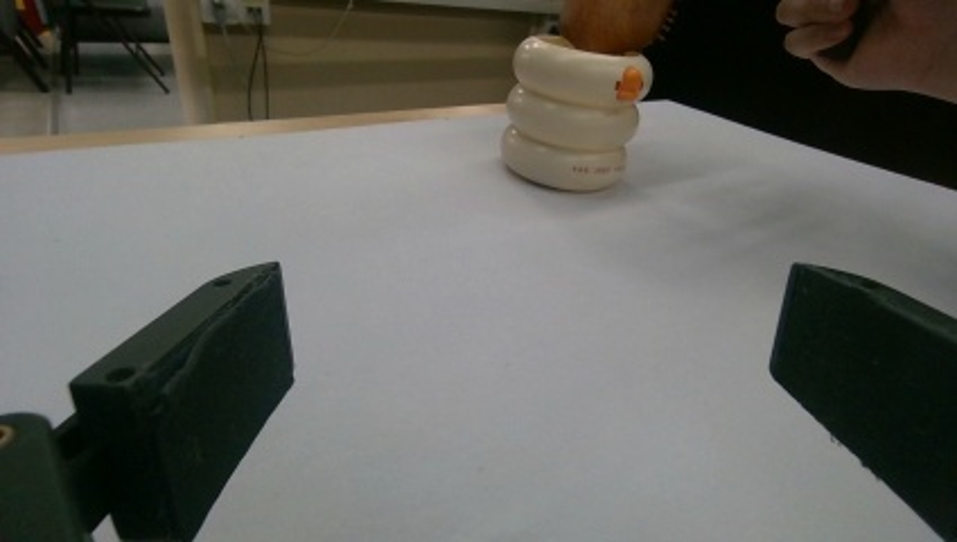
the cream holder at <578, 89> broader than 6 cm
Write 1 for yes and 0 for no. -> 1
